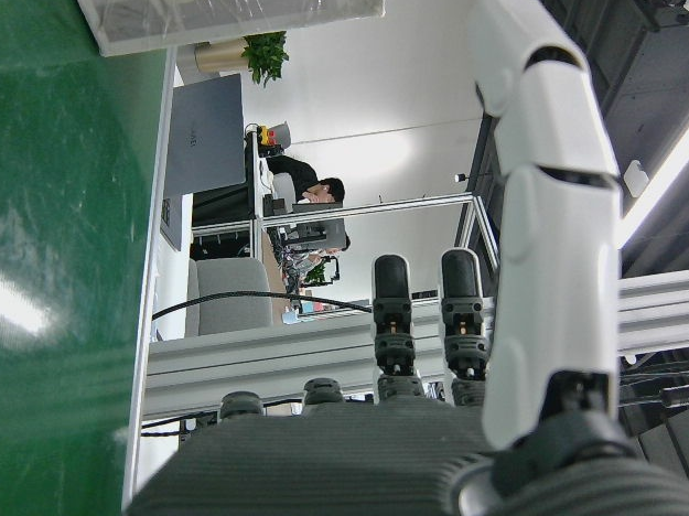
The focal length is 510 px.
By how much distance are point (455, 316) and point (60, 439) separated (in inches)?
6.53

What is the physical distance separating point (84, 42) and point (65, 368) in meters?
0.172

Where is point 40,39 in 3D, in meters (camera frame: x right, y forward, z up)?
(-0.134, 0.225, 0.096)

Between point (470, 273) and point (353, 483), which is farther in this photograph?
point (470, 273)

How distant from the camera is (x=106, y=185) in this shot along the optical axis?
0.909 ft

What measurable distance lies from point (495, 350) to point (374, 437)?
1.07 inches

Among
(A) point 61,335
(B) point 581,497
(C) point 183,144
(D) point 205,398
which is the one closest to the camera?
(B) point 581,497

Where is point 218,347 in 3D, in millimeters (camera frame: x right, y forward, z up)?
(-108, 439, -77)

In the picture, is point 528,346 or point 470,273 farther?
point 470,273

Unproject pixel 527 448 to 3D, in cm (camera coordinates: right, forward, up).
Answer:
(2.6, 7.1, -2.7)

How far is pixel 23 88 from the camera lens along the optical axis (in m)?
0.206

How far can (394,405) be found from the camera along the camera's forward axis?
105 mm

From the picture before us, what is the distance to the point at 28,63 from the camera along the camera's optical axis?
21.1 cm

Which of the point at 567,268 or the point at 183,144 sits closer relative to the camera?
the point at 567,268

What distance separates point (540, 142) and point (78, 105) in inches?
9.69

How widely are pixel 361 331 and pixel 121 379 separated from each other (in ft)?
0.717

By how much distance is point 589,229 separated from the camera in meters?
0.073

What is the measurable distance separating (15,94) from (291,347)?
0.286m

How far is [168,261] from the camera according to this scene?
44.86 inches

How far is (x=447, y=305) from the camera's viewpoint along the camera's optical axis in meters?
0.217

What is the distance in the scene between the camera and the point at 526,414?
72 millimetres

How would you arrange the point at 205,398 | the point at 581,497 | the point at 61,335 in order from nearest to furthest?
the point at 581,497, the point at 61,335, the point at 205,398

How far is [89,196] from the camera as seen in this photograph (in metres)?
0.255
